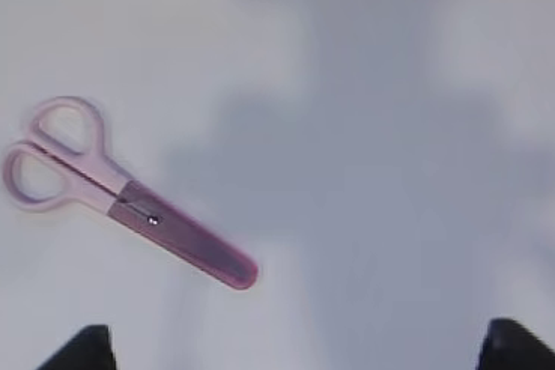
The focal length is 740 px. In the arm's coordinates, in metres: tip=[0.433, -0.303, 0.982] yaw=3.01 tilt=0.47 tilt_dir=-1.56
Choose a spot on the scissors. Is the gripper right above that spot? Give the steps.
Scissors: pixel (94, 182)
Where the gripper would land: (317, 267)
Gap right in the picture: about -0.097 m
Gap up in the picture: about 0.037 m
Picture right, in the arm's axes = (cos(yaw), sin(yaw)) = (cos(3.01), sin(3.01)) = (-0.991, 0.131)
Picture up, in the arm's axes = (-sin(yaw), cos(yaw)) = (-0.131, -0.991)
Move = gap right * picture right + gap up * picture up = -0.097 * (-0.991, 0.131) + 0.037 * (-0.131, -0.991) = (0.091, -0.049) m
Goal = tip + move = (0.433, -0.303) + (0.091, -0.049) = (0.524, -0.352) m
Length of the move = sqrt(0.091^2 + (-0.049)^2) = 0.103 m
Lined up (within 0.02 m)? 0.103 >= 0.02, so no
